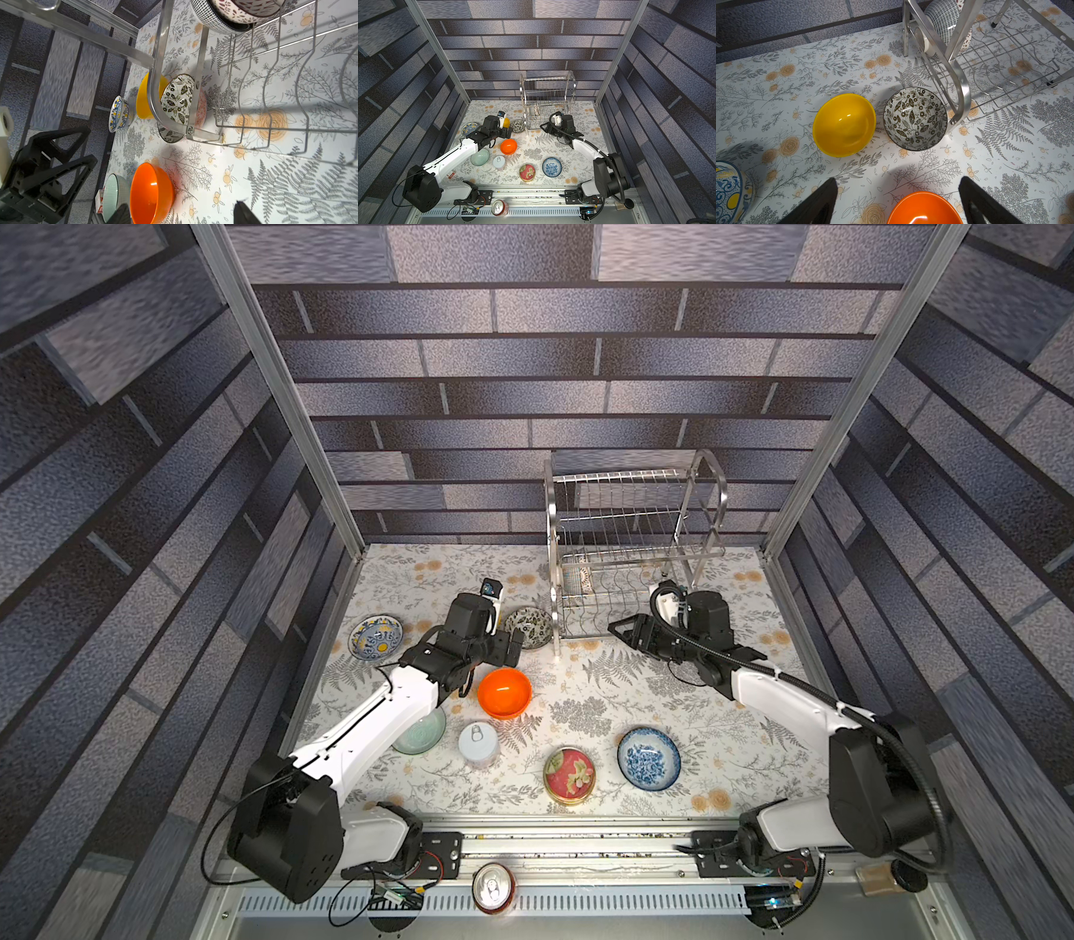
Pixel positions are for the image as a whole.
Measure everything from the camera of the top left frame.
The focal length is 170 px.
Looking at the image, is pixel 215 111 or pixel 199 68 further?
pixel 215 111

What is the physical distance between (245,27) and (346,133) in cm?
15.1

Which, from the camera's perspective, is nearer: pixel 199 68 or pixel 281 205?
pixel 281 205

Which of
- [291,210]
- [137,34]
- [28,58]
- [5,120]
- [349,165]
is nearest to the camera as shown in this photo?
[349,165]

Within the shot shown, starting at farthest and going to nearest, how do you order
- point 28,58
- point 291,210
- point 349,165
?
point 28,58, point 291,210, point 349,165

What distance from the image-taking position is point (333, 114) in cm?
17.6

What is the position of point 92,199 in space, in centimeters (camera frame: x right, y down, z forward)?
(-35.8, 33.8, 70.5)

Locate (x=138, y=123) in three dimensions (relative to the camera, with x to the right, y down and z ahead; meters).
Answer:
(-0.130, 0.034, 0.549)

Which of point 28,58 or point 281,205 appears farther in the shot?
point 28,58

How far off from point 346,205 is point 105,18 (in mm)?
826

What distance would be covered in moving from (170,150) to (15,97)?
55.4 cm

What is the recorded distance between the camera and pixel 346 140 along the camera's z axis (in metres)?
0.164

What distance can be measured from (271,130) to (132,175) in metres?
0.411

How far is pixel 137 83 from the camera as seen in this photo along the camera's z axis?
2.045ft

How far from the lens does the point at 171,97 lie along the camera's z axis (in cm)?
35.3

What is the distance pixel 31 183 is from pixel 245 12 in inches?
11.80

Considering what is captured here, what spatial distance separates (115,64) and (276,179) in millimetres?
719

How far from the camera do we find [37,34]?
0.589 m

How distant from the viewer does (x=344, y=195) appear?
15.7 cm

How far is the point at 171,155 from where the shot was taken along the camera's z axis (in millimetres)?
379

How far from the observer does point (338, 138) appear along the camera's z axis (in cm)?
16.8

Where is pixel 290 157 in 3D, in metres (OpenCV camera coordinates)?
(0.129, 0.049, 0.197)

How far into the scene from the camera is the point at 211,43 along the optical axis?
1.145 feet
